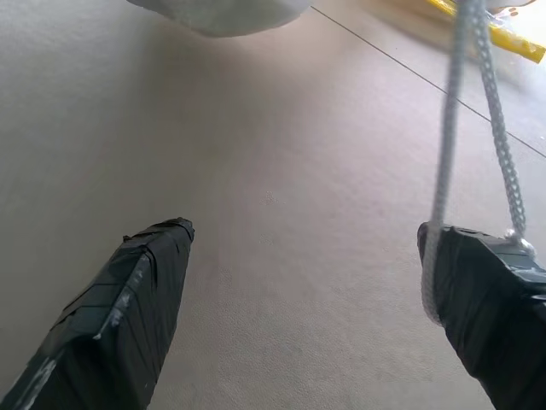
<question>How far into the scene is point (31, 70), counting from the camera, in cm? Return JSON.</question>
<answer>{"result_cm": 16.7}</answer>
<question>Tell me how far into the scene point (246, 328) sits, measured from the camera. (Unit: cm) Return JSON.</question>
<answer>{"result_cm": 12.3}</answer>
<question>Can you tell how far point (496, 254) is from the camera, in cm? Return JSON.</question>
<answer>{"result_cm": 6.7}</answer>
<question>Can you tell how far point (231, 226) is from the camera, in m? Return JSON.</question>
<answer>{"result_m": 0.144}</answer>
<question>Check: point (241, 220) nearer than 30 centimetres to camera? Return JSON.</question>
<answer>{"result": true}</answer>
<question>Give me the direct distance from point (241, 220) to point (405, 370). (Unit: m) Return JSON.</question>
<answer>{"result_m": 0.088}</answer>
